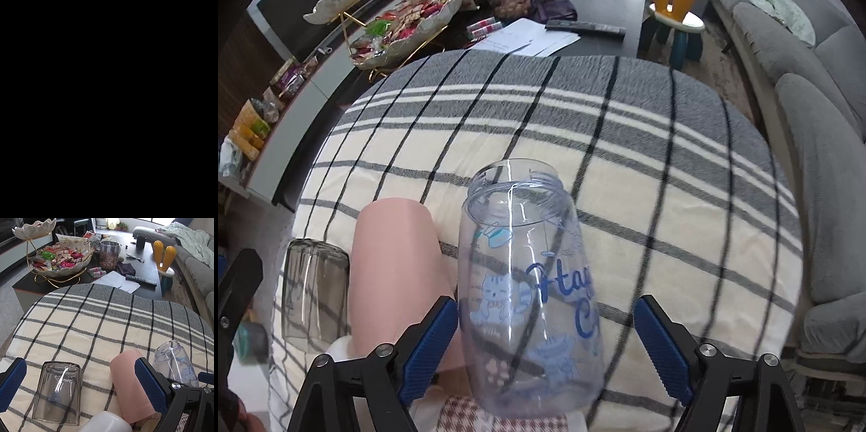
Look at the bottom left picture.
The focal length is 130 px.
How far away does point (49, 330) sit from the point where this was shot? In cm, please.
27.0
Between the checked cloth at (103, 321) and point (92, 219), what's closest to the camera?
checked cloth at (103, 321)
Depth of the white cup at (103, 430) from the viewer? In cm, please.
12.2
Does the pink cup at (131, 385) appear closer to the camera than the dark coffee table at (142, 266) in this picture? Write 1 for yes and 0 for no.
1
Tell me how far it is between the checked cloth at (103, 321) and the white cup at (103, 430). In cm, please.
22.7
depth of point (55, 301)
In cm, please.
32.9
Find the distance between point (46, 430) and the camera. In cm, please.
14.5
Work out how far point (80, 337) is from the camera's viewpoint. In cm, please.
27.1
